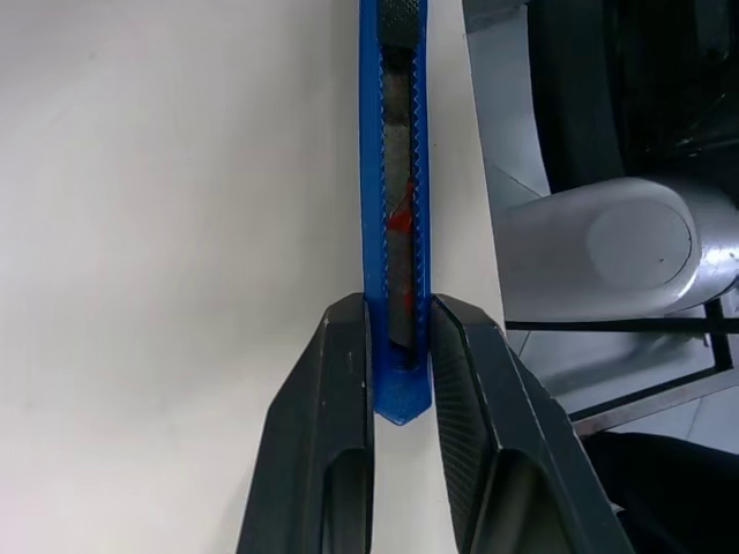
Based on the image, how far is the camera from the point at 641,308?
26.4cm

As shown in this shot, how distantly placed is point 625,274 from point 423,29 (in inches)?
8.79

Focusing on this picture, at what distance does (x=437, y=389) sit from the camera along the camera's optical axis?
8.8cm

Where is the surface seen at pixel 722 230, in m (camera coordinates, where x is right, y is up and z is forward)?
(0.186, 0.026, 0.238)

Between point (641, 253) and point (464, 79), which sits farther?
point (641, 253)

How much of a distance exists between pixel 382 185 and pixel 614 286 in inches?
9.02

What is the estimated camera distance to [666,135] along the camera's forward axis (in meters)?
0.284

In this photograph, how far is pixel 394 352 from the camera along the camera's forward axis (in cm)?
9.5

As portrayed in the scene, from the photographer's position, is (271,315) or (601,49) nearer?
(271,315)

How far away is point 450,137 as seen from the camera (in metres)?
0.116

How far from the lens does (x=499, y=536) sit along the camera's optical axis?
6.5 centimetres

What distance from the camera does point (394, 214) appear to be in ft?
0.311

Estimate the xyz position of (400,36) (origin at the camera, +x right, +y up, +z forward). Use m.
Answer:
(0.006, 0.050, 0.093)

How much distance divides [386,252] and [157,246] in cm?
5.1

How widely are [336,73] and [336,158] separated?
21mm

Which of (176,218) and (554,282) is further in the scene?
(554,282)

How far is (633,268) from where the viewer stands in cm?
26.0

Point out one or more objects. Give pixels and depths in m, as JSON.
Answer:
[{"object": "blue cutter", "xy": [393, 208], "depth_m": 0.095}]
